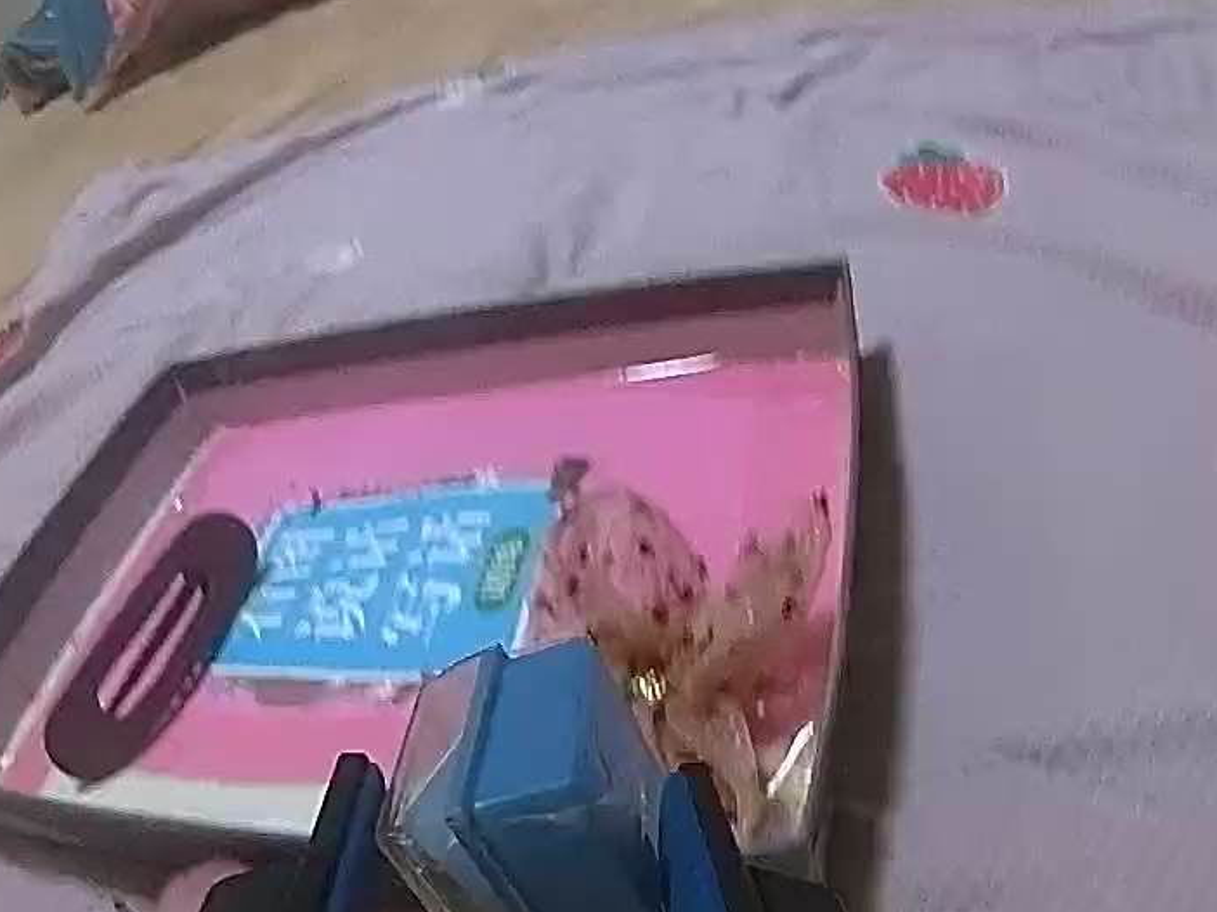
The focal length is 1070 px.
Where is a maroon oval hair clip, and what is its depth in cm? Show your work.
Pixel: (149, 652)
Edge pixels: (113, 616), (200, 682)
Apparent size = √((200 - 113)² + (682 - 616)²) = 109 px
True size ≈ 3.7 cm
Distance = focal length · true size / apparent size = 1070 · 3.7 / 109 = 36.3 cm
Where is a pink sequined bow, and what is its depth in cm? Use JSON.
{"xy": [727, 670], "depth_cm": 25.2}
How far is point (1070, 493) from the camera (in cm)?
28.1
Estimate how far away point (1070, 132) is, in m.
0.425
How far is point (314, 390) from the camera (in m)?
0.451
